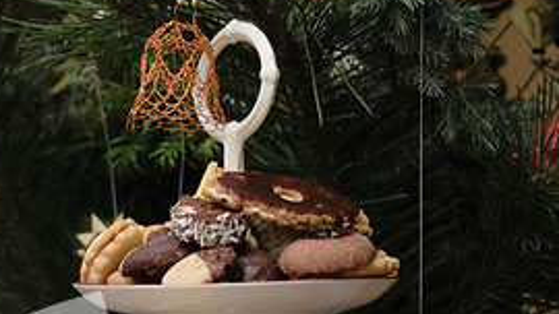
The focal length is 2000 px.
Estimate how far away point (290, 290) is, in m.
0.881
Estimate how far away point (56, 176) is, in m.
1.195
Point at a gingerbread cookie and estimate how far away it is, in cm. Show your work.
Pixel: (280, 199)
Opposite edges: (201, 182), (357, 215)
Size in pixels = sqrt((357 - 201)**2 + (215 - 182)**2) = 159 px
Actual size ~ 7.2 cm
Depth = focal length * actual size / size in pixels = 2000 * 7.2 / 159 = 90.6 cm
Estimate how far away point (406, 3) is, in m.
1.019
